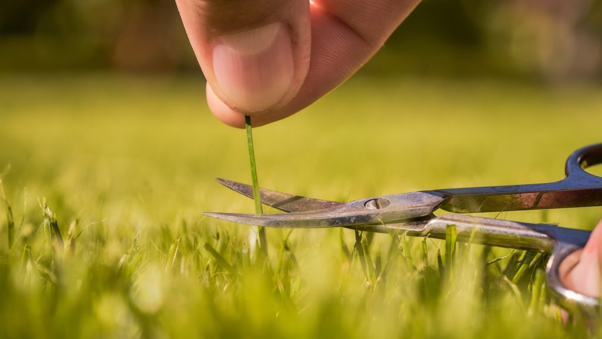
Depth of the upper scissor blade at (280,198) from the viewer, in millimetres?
About 161mm
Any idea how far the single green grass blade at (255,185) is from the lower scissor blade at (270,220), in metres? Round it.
About 0.01m
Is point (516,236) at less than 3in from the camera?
No
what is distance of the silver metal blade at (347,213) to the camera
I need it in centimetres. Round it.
About 15cm
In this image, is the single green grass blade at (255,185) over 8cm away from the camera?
Yes
